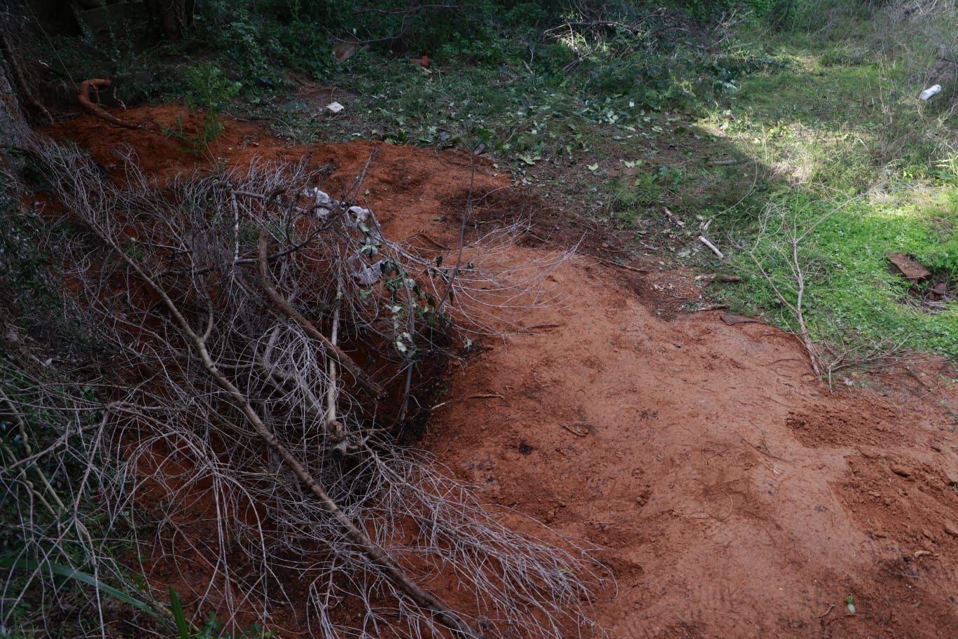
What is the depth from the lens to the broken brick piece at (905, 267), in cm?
509.0
